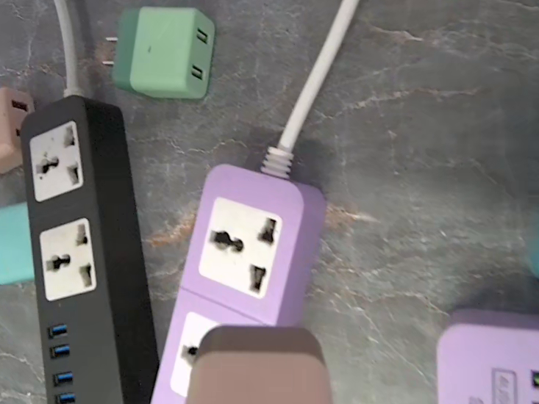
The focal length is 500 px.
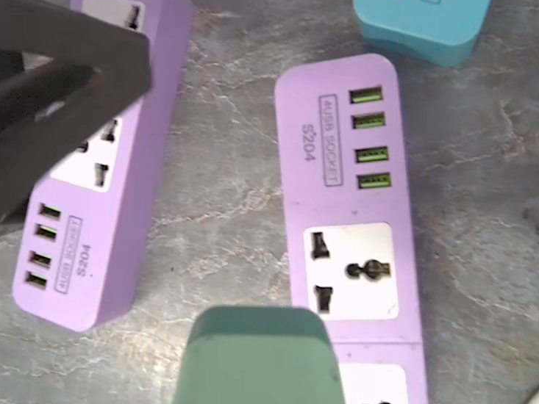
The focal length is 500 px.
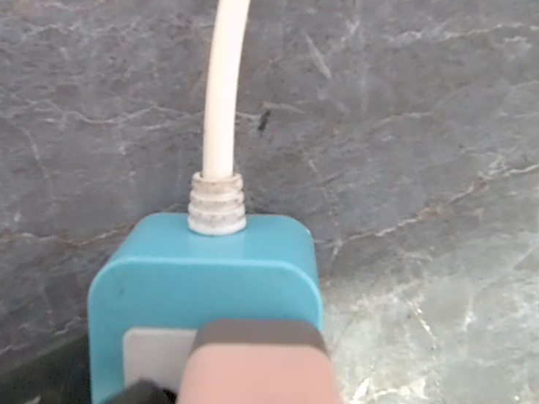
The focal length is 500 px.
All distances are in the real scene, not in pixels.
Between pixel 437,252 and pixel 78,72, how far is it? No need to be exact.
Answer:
About 104 mm
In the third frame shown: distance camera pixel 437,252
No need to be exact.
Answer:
About 136 mm
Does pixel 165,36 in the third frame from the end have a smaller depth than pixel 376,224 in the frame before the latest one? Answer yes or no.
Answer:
No
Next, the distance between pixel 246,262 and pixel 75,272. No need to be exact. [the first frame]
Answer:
About 97 mm
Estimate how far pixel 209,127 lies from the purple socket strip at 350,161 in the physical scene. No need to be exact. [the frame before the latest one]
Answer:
About 80 mm
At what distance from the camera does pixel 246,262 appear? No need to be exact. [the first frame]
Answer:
About 216 mm
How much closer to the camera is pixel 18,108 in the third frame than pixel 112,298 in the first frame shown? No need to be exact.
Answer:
120 mm
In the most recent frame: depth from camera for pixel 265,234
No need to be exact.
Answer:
About 117 mm
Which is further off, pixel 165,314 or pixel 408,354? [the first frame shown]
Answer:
Pixel 165,314
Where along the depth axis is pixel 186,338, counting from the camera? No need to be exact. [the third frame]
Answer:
About 103 mm
